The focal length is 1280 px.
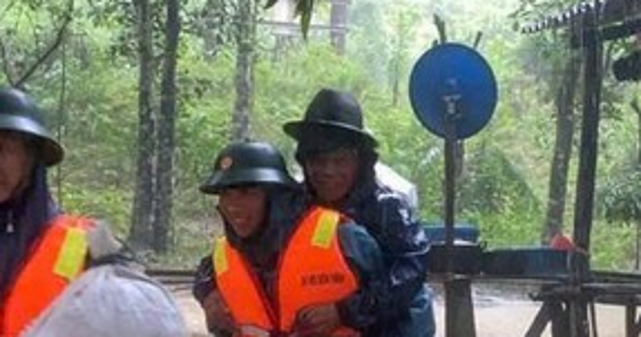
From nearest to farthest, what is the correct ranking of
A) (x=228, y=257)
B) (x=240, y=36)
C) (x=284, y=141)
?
1. (x=228, y=257)
2. (x=240, y=36)
3. (x=284, y=141)

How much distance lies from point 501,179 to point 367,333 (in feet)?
57.1

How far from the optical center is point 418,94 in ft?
34.7

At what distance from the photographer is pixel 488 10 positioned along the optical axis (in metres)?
34.1

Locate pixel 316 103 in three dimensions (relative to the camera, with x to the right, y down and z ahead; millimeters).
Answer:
(-16, -224, 4451)

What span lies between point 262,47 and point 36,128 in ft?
64.0

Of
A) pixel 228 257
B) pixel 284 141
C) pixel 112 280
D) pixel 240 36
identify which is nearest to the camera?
pixel 112 280

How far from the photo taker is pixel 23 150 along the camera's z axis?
2888 millimetres

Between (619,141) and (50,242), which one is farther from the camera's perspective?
(619,141)

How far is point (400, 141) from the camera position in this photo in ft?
75.0

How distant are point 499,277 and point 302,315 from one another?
257 inches

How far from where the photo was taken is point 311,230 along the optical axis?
425 centimetres

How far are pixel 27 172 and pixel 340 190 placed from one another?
1.75 meters

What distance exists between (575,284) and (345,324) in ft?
21.6

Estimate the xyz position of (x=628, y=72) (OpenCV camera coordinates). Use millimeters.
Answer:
(2657, -825, 11115)

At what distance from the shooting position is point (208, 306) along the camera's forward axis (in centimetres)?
450

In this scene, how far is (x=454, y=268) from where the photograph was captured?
10335 millimetres

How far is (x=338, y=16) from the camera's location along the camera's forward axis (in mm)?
27709

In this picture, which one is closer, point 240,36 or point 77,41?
point 240,36

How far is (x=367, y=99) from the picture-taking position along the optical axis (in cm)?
2426

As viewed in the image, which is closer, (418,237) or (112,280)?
(112,280)

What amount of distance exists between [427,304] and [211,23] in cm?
1520

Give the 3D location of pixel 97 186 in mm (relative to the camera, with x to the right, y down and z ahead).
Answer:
(-3927, 314, 22353)
